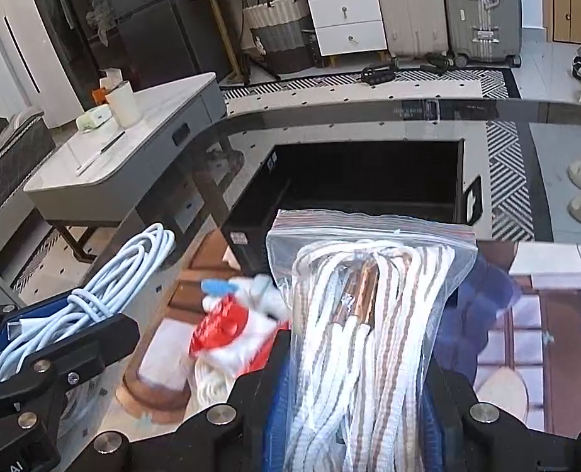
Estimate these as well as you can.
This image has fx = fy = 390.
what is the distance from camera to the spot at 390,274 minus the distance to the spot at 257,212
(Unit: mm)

-227 mm

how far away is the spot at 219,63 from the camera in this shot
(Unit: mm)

2187 mm

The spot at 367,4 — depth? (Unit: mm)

1544 mm

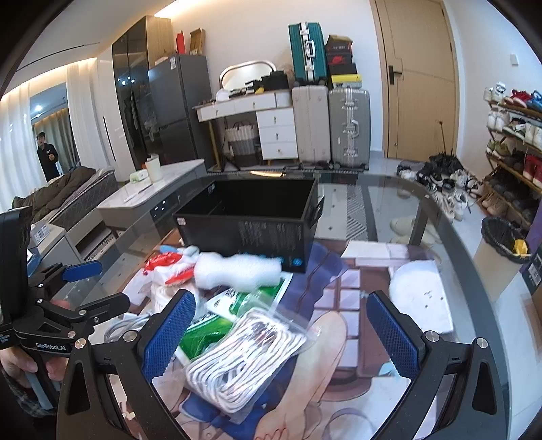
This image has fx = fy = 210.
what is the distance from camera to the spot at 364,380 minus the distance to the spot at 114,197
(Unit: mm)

-839 mm

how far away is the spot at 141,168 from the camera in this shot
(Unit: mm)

2374 mm

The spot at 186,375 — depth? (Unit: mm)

126 mm

